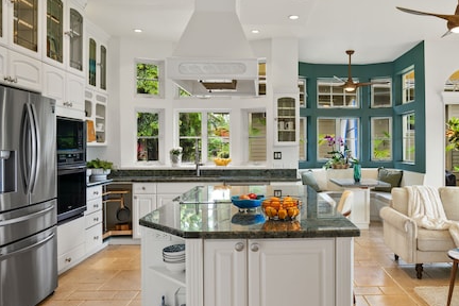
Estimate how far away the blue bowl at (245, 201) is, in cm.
254.7
